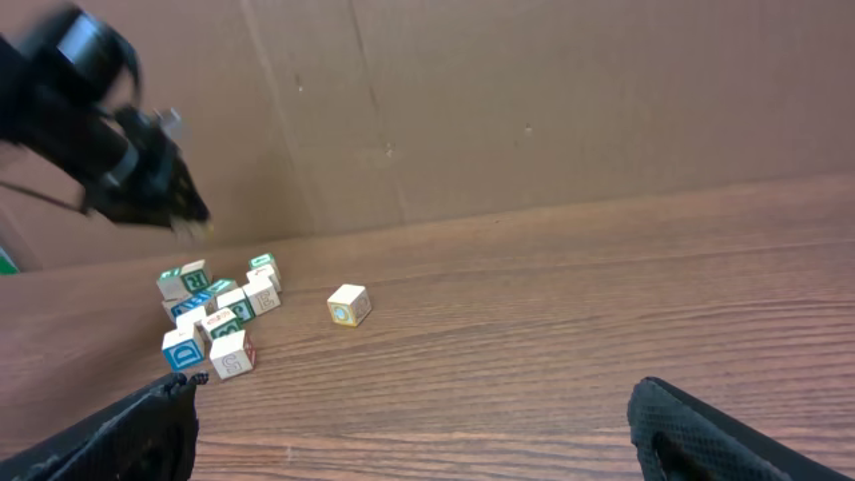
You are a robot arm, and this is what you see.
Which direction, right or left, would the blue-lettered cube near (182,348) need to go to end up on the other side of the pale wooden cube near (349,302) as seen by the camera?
Right
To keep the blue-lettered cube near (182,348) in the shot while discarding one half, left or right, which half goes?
Right
